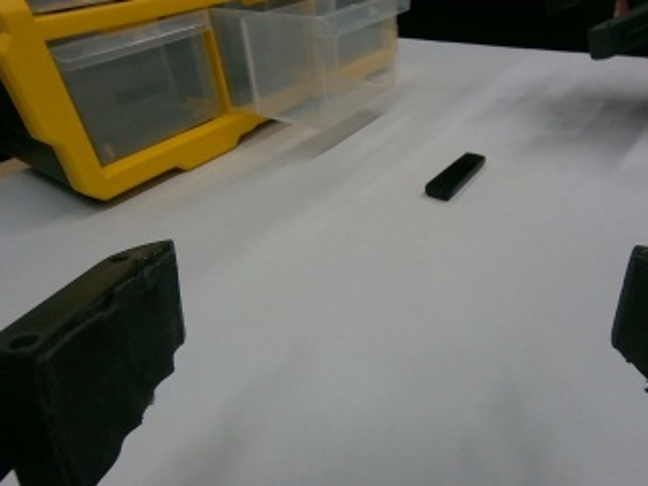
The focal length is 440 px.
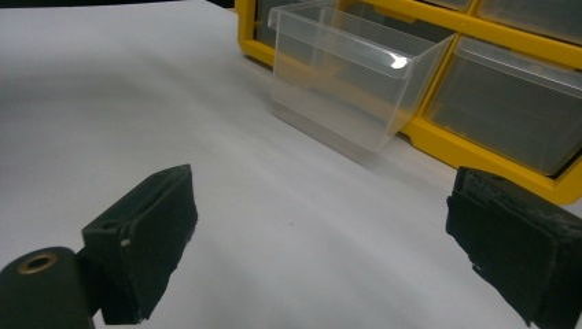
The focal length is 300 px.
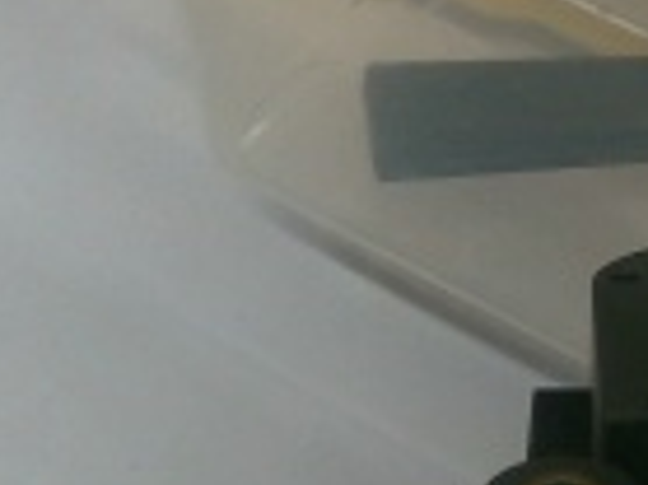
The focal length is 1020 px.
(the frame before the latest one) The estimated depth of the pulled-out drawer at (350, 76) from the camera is 22 cm.
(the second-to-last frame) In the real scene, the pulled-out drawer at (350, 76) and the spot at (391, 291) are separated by 15 cm, point to point.
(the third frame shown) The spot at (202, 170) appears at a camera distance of 19 cm.
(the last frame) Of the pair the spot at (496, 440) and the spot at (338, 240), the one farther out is the spot at (338, 240).
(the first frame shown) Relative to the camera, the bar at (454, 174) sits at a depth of 30 cm.
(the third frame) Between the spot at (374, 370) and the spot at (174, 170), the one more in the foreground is the spot at (374, 370).
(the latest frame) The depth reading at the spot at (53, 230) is 18 cm.
